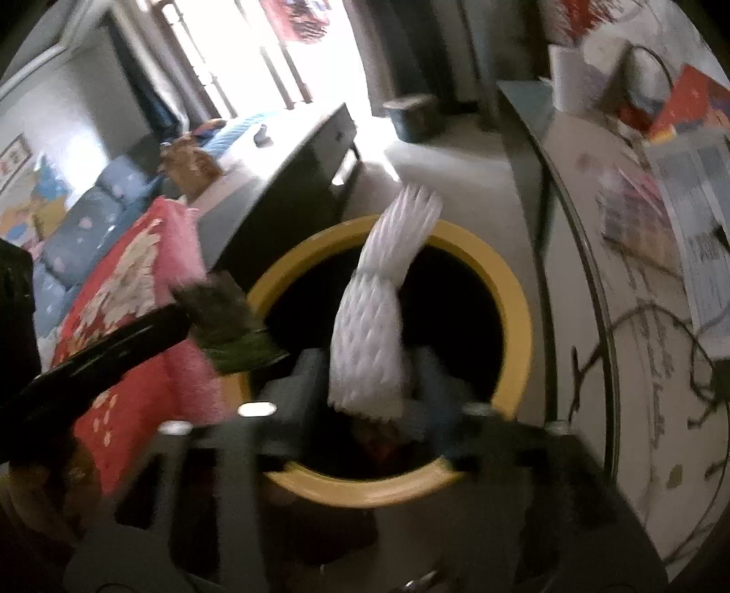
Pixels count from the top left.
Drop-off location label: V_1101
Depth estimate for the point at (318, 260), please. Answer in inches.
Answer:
It's 12 inches away.
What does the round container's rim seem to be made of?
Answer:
Plastic
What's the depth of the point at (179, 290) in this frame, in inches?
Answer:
5 inches from the camera.
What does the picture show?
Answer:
A gripper's view of a living room, with a twisted white item over a round, dark container with a yellow rim.
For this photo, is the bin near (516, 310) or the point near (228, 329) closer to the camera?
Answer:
The nearer one is the point near (228, 329).
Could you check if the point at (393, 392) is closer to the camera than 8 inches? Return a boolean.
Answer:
true
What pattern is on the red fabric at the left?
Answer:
Pale floral pattern
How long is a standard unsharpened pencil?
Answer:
A standard unsharpened pencil is about 19 cm long.
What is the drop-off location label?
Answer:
The drop-off location label is V_1101.
